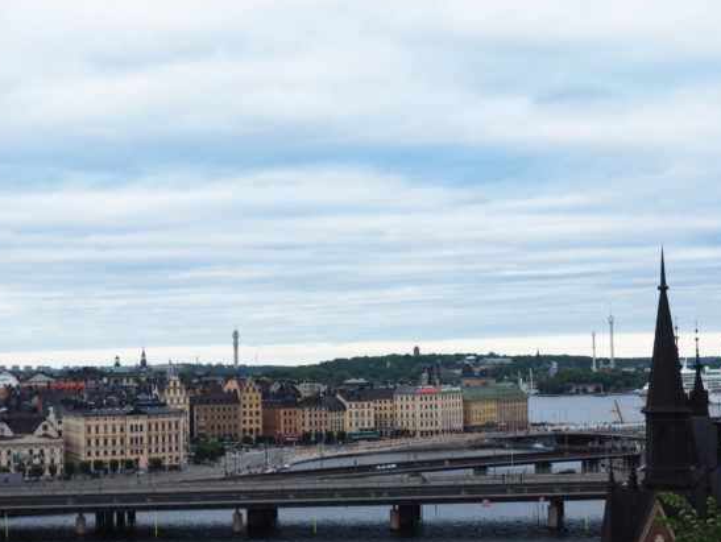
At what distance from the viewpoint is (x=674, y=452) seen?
53.3m

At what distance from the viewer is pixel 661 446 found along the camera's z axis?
2111 inches

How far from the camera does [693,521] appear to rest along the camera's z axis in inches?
971

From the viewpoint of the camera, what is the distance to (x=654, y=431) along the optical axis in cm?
5376

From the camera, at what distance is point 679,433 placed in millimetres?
53571

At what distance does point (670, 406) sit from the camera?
53.3 metres

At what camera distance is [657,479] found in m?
53.0

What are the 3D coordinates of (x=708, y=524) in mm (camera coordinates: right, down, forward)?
(6269, 4559, 24167)

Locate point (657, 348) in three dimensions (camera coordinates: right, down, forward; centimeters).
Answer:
(1212, 318, 5498)

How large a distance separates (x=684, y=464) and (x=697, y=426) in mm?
10862

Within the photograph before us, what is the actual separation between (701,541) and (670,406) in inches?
1207

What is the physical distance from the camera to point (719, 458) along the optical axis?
58992 mm

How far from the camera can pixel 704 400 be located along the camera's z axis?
75.8 metres

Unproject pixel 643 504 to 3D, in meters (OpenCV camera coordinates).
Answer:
(11.08, 9.12, 52.47)

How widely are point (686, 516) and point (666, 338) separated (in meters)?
30.0
